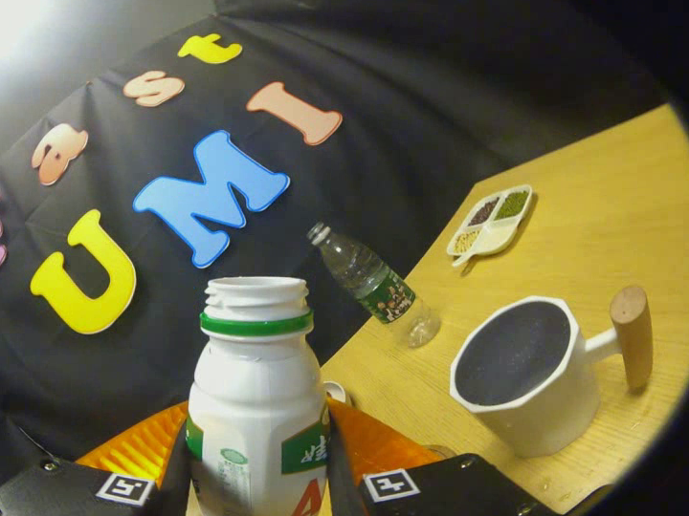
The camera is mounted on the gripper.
Query: Distance of the spot at pixel (x=104, y=161) from the lens? Give it in metres. Reply in plain English.
Result: Somewhere near 0.677 m.
Query: Find the uncapped white bottle. Give the pixel, then the depth in metres.
Result: (x=257, y=418), 0.084 m
Query: For this image, determine the depth of the spot at pixel (x=62, y=456). Give it in metres. Reply in plain English.
Result: Looks like 0.423 m.
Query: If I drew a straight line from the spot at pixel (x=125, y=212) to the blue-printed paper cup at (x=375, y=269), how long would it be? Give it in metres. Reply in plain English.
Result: This photo doesn't show any blue-printed paper cup.
